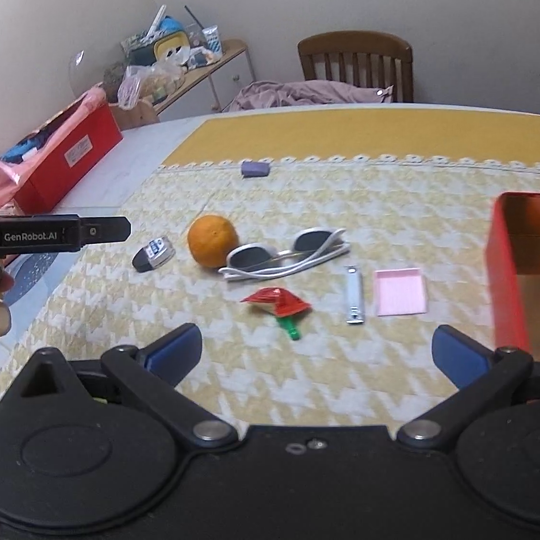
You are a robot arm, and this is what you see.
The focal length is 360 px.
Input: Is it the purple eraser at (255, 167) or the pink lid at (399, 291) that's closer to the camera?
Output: pink lid
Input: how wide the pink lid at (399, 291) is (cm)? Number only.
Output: 4.6
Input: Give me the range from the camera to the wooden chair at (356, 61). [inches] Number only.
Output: 43.7
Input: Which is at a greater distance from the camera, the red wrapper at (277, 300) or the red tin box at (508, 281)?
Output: red wrapper
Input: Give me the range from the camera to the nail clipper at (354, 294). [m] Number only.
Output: 0.307
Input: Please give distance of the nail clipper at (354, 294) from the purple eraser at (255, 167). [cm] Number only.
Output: 26.0
